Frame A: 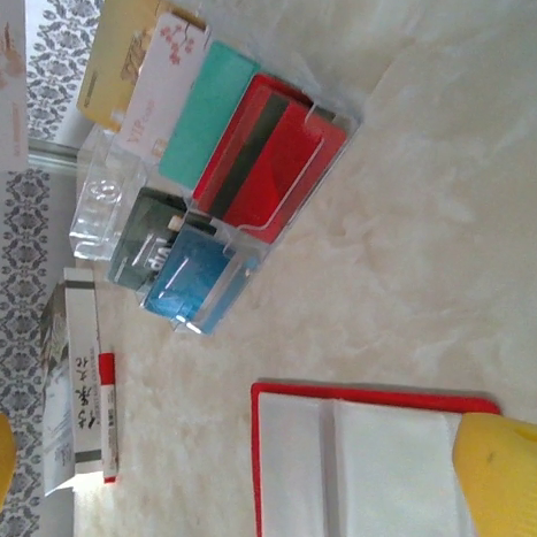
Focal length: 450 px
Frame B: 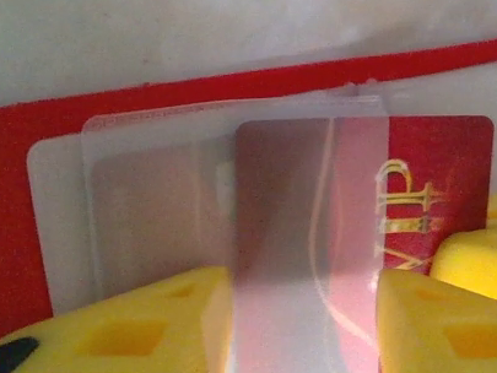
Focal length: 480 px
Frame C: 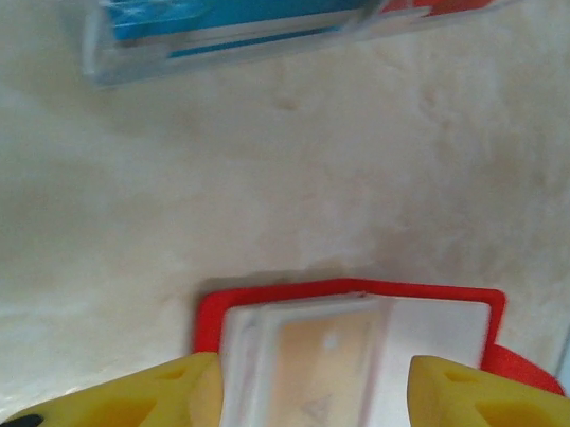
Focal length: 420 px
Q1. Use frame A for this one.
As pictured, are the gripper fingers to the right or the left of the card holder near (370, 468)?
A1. left

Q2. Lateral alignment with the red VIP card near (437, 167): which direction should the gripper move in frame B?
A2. right

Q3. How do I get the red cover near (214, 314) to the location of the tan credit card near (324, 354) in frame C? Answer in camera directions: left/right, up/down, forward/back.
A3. 0.04 metres right, 0.02 metres down, 0.02 metres forward

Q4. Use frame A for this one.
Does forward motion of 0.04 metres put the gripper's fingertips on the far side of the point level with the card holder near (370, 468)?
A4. no

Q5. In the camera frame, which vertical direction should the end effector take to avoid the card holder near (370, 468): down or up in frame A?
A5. up

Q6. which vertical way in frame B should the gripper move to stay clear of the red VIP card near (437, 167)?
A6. down

